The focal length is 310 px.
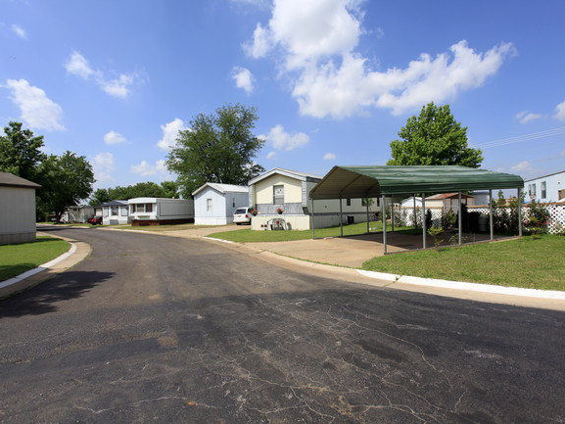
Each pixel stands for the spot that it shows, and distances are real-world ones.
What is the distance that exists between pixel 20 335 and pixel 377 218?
27.7m

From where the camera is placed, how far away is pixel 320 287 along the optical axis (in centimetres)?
711

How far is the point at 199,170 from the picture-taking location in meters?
47.7

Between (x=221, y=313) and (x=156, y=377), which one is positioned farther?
(x=221, y=313)

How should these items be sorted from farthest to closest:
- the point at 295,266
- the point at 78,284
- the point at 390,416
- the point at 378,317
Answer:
the point at 295,266
the point at 78,284
the point at 378,317
the point at 390,416

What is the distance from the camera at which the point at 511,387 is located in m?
2.88

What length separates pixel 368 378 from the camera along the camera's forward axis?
315 cm

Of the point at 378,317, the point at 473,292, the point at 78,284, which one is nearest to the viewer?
the point at 378,317

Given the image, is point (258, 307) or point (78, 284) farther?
point (78, 284)

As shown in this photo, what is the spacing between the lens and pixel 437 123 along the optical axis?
31.8 metres

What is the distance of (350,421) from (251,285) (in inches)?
202

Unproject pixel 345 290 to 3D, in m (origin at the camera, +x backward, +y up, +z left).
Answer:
(-6.78, -1.76, -1.41)

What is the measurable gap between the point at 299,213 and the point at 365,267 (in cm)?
1434

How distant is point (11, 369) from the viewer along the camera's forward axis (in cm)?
366

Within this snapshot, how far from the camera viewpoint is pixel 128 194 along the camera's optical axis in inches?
3118

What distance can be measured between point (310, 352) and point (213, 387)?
4.13 ft

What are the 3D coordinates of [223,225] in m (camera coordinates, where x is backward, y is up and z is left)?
(-31.91, -1.43, 6.02)

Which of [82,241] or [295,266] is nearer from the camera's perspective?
[295,266]

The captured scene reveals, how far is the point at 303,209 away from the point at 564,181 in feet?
67.9

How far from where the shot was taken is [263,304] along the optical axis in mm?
5873

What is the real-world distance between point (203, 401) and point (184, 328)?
201 cm

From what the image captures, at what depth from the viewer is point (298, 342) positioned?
4.08m

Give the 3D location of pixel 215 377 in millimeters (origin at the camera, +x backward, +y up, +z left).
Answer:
(-3263, -1749, 698)
